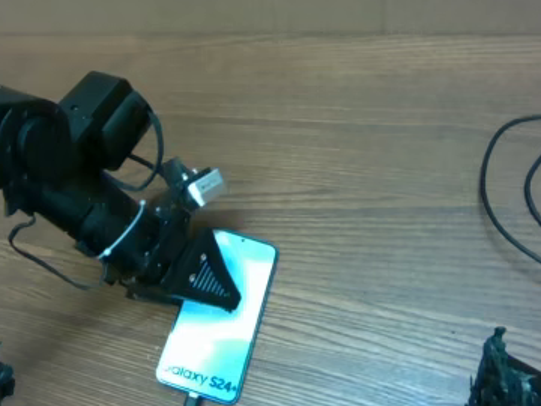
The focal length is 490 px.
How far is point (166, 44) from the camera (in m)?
0.741
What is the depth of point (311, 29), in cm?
67.7
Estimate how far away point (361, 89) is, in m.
0.604
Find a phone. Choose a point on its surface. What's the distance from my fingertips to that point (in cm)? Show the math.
Where the fingertips would meet: pixel (238, 374), depth ≈ 9.5 cm
Phone: pixel (208, 349), depth ≈ 45.2 cm
Ahead = object depth - fingertip depth = 45.2 - 9.5 = 35.7 cm
Right of the fingertips ≈ -2.8 cm
Down from the fingertips ≈ 10.9 cm
Straight-line distance = √(ahead² + right² + down²) = √(35.7² + (-2.8)² + 10.9²) = 37.4 cm
